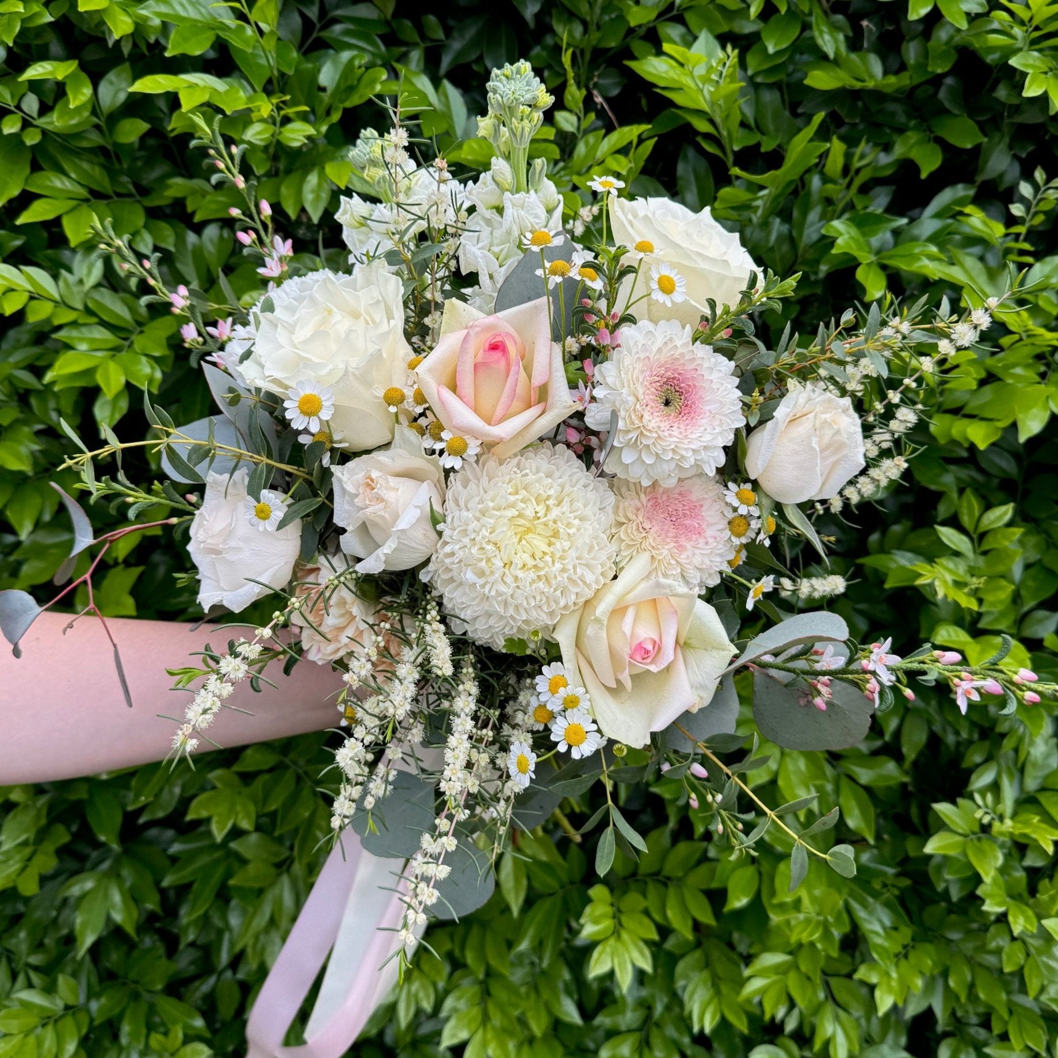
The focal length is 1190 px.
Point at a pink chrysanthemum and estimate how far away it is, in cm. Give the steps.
Location: (665, 404)
Endpoints: (653, 324), (676, 480)
Span in pixels = √((676 − 653)² + (480 − 324)²) = 158 px
Actual span ≈ 6.6 cm
Depth = focal length × actual span / span in pixels = 1190 × 6.6 / 158 = 49.7 cm
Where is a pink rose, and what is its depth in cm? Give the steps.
Location: (496, 375)
Endpoints: (443, 323), (549, 431)
Span in pixels = √((549 − 443)² + (431 − 323)²) = 151 px
Actual span ≈ 6.3 cm
Depth = focal length × actual span / span in pixels = 1190 × 6.3 / 151 = 49.6 cm
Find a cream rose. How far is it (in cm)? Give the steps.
Location: (644, 652)
Endpoints: (641, 745), (645, 554)
Span in pixels = √((645 − 641)² + (745 − 554)²) = 191 px
Actual span ≈ 8.0 cm
Depth = focal length × actual span / span in pixels = 1190 × 8.0 / 191 = 49.8 cm
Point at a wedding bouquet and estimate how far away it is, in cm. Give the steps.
Location: (533, 499)
Endpoints: (104, 248), (1037, 699)
Span in pixels = √((1037 − 104)² + (699 − 248)²) = 1036 px
Actual span ≈ 45.1 cm
Depth = focal length × actual span / span in pixels = 1190 × 45.1 / 1036 = 51.8 cm
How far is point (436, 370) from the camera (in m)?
0.49
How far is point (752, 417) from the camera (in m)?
0.52
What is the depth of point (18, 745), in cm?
58.7
